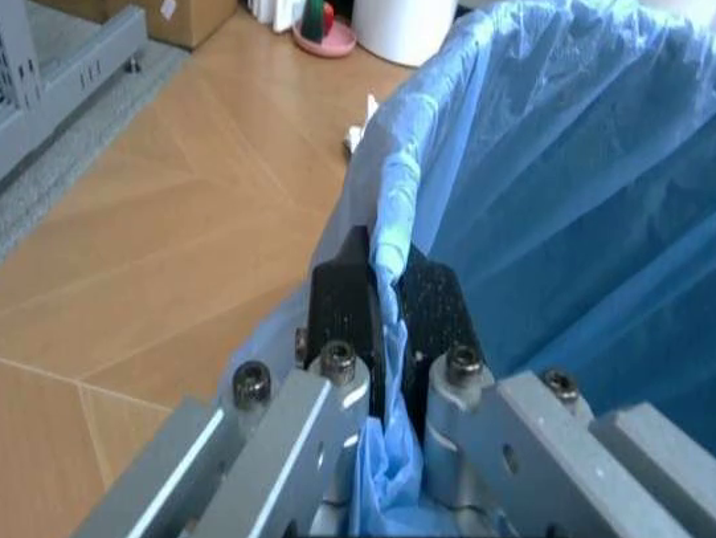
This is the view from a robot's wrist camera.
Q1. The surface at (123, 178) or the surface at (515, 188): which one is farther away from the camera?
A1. The surface at (123, 178)

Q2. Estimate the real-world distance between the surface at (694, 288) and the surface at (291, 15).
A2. 1370 millimetres

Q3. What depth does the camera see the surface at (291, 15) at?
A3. 1370 millimetres

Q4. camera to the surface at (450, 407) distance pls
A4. 89 millimetres

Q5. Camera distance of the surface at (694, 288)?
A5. 209 millimetres

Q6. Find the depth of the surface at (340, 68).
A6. 1308 millimetres

